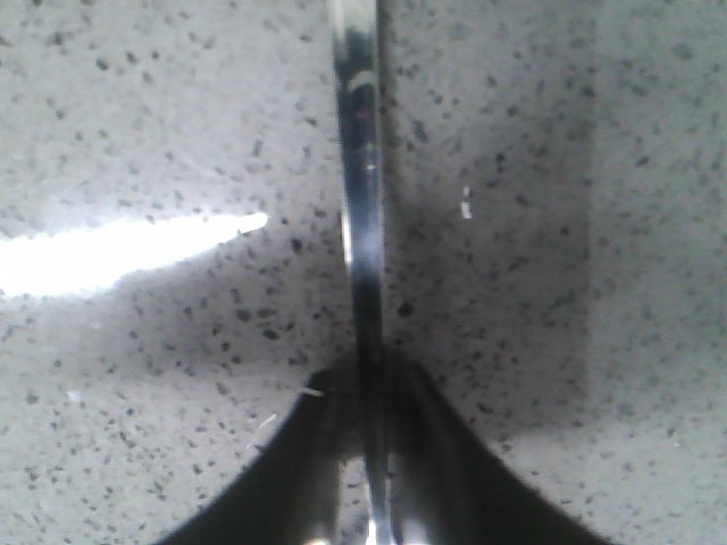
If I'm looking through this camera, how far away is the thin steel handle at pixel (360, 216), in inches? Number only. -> 4.4
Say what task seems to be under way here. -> The gripper seems to be grasping or lining up with a slim, shiny item over a speckled surface.
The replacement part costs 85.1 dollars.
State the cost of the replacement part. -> 85.1 dollars
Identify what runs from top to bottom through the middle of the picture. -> A thin, shiny metal rod or handle
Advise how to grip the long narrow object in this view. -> Close the gripper squarely across its narrow width so that it doesn't slip or twist.
